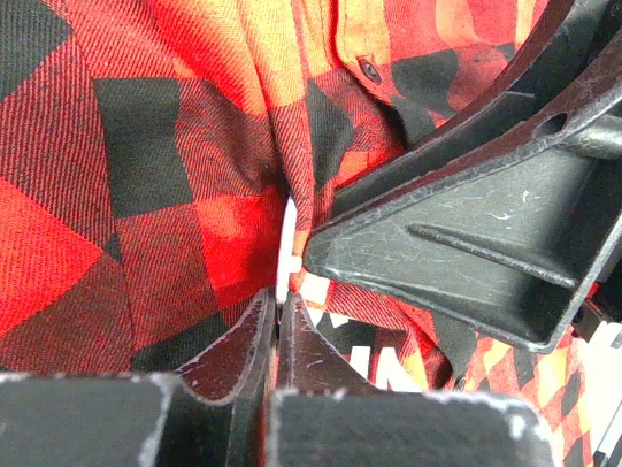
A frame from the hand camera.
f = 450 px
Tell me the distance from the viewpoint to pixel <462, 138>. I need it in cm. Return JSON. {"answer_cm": 15.4}
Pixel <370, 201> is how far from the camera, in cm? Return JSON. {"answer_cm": 14.1}
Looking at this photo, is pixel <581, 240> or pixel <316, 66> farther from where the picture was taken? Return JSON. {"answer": "pixel <316, 66>"}
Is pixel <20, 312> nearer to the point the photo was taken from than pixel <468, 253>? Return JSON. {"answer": true}
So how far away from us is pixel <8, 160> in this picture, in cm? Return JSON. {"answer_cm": 10.4}
